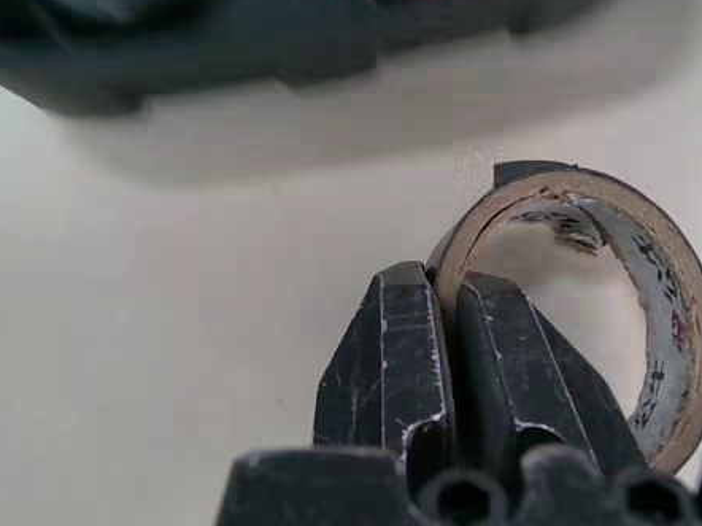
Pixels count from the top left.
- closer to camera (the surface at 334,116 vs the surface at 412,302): the surface at 412,302
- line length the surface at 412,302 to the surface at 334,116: 0.05 meters
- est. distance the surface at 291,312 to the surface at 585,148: 0.07 meters
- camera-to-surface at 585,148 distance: 0.12 meters
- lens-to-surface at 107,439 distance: 0.12 meters
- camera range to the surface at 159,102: 0.13 meters
